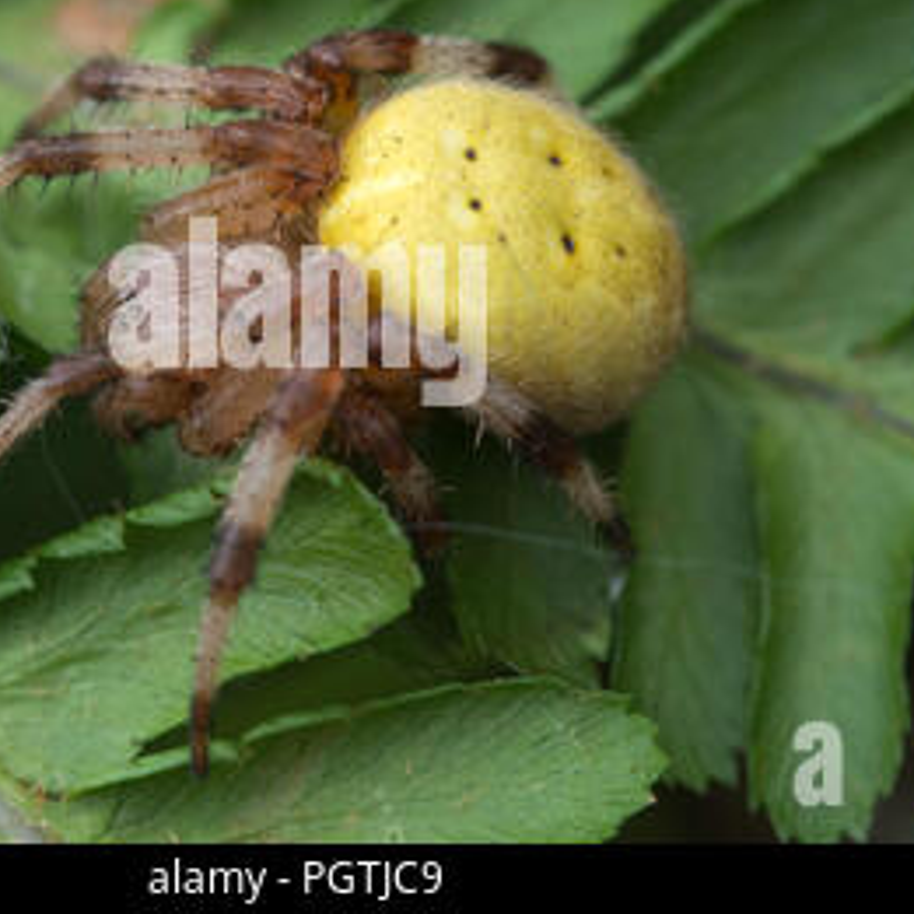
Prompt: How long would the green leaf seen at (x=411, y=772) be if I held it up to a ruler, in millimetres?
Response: 18

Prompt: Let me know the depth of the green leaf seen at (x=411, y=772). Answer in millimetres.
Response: 75

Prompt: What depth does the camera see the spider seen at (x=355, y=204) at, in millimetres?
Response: 88

